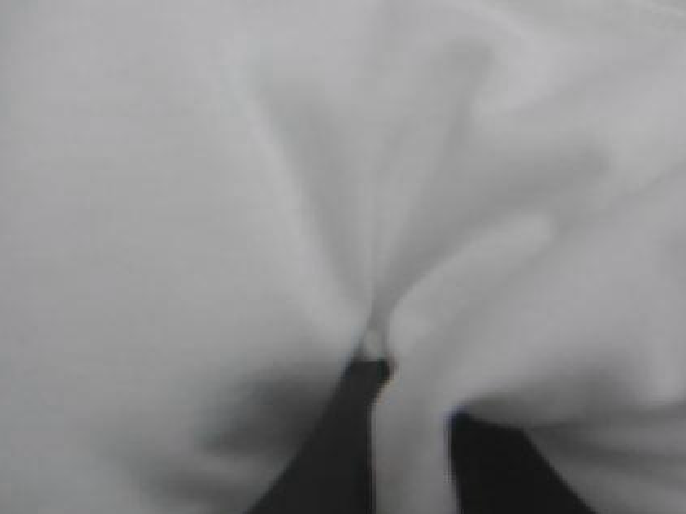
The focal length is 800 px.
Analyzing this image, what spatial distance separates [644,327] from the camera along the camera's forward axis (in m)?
0.11

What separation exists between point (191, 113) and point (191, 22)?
0.053 ft

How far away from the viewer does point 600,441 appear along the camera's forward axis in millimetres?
115

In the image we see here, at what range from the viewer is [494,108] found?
0.12 metres

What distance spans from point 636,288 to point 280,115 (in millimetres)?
61

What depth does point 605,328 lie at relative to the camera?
11.2cm

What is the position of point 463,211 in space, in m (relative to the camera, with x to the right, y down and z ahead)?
(0.018, -0.007, 0.123)

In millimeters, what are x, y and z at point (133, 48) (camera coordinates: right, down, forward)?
(-34, -34, 132)

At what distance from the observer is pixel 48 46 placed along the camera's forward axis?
0.13 m

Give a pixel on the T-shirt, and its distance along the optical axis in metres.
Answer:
(420, 266), 0.122 metres

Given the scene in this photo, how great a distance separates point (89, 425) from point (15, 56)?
59mm

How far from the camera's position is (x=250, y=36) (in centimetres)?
13.2

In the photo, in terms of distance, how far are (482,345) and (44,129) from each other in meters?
0.07

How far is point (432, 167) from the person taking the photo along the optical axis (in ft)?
0.41

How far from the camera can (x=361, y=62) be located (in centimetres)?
13.0
